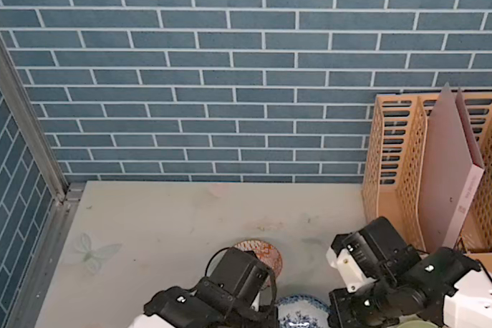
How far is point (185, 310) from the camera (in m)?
0.58
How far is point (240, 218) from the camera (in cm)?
118.1
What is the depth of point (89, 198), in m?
1.23
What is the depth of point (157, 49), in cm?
100.0
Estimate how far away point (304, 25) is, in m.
0.96
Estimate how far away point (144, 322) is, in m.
0.56
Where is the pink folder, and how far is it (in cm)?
(450, 158), 100.0 cm
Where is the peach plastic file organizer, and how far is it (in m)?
(394, 162), 1.146 m
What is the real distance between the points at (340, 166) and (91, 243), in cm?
58.0
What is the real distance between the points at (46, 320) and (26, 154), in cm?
37.5
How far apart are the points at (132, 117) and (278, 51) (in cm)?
34.5
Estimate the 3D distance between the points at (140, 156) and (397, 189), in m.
0.59
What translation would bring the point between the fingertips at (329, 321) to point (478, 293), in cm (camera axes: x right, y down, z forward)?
14.0, -7.6, -27.3
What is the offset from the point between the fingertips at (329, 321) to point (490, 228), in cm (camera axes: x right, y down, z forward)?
35.1, -15.0, 24.9
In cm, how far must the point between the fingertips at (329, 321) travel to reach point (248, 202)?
46.3
